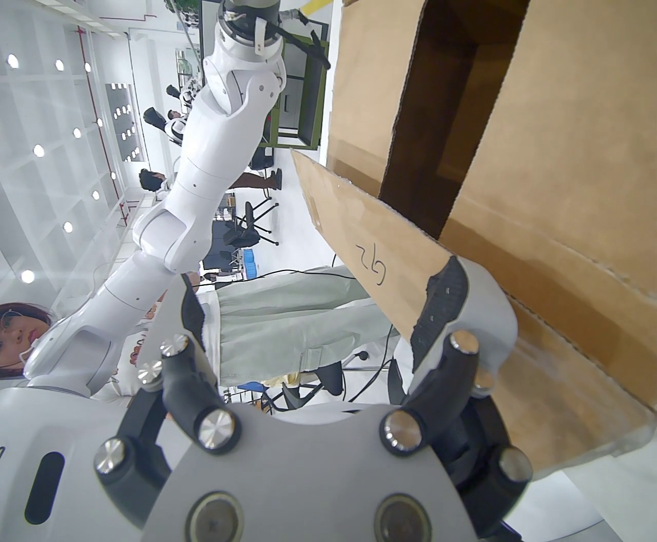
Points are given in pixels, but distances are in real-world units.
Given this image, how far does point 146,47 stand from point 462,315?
698.8 cm

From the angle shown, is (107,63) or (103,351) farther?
(107,63)

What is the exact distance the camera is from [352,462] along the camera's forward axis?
0.165 feet

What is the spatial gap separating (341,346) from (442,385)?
0.885 m

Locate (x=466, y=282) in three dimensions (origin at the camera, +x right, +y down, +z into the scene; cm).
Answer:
(5.1, 0.7, 8.3)

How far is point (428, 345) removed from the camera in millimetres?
82

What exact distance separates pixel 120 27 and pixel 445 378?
23.805 ft

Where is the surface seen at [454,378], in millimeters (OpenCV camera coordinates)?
(38, 33, 67)

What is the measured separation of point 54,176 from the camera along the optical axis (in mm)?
3891

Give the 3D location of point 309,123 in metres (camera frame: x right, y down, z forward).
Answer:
(-0.083, -0.990, 1.733)

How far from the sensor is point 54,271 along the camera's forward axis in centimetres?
382.8

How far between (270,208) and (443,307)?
3383mm

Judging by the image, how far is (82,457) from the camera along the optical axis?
0.249 metres

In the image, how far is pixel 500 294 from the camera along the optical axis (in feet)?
0.261

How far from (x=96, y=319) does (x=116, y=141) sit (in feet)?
22.107

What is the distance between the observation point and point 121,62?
4.566m

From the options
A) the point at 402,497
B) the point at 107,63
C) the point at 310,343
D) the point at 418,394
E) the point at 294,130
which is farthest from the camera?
the point at 107,63

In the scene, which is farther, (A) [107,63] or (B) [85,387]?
(A) [107,63]

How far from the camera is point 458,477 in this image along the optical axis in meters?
0.058

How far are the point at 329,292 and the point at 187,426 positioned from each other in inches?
34.18

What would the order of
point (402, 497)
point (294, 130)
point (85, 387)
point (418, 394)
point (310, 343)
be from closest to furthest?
point (402, 497)
point (418, 394)
point (85, 387)
point (310, 343)
point (294, 130)

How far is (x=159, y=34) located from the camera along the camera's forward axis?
438.9 cm
